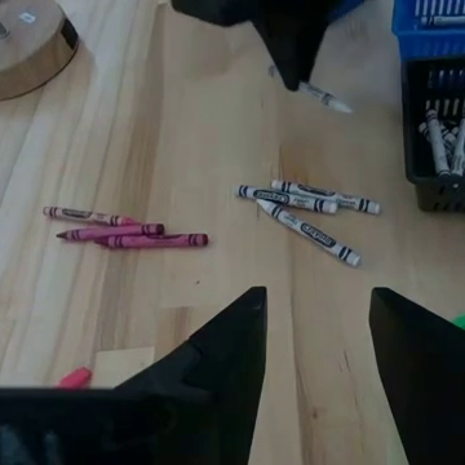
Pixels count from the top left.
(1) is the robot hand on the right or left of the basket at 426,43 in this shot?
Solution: Left.
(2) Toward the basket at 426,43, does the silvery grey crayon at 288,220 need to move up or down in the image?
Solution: Up.
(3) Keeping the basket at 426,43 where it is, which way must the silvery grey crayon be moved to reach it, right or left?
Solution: Right.
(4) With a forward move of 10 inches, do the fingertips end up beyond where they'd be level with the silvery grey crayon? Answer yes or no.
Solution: Yes.
